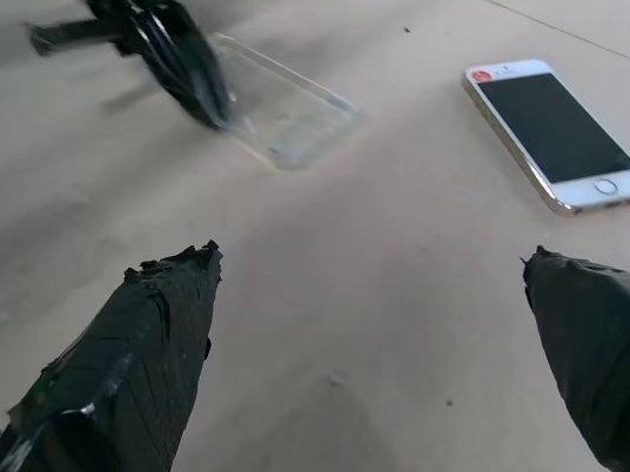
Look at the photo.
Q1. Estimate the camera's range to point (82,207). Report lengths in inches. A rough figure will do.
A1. Point (82,207) sits about 9 inches away.

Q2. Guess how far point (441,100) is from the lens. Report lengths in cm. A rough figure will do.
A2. Roughly 26 centimeters.

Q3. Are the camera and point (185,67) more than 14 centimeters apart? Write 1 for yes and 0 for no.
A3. 1

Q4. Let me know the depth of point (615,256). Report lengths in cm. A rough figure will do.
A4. It's about 19 centimeters away.

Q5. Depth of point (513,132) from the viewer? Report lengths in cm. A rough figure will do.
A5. Approximately 24 centimeters.

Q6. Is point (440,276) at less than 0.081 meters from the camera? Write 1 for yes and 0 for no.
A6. 0

